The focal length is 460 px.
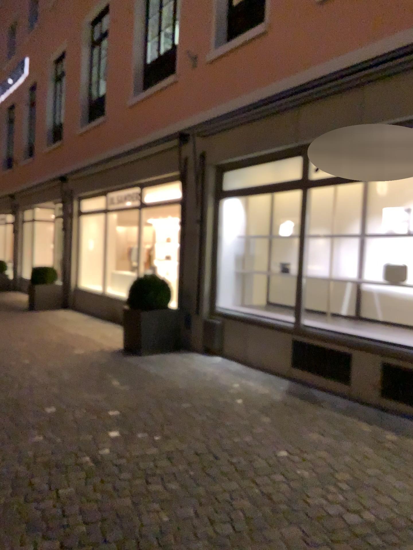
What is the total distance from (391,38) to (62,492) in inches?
162

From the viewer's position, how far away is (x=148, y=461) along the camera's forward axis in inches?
117

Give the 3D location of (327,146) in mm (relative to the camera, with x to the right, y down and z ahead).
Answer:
(1205, -1222, 4609)

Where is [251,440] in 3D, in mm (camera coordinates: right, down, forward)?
(328, 1225, 3312)

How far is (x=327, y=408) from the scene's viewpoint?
4.02 m

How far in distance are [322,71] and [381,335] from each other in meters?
2.54

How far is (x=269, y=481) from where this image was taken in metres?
2.73

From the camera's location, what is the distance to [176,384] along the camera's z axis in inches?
181

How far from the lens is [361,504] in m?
2.48

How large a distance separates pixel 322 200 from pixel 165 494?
136 inches

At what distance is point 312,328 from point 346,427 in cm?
134

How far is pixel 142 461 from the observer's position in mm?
2971

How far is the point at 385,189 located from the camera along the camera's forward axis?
450 cm

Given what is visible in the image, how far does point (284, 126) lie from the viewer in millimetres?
4945

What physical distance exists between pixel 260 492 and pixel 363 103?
10.9ft

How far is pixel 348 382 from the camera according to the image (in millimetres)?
4391

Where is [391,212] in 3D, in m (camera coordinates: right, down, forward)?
(1.82, -0.55, 4.55)

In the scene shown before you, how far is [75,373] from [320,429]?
2.67 metres

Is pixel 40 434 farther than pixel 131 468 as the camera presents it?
Yes
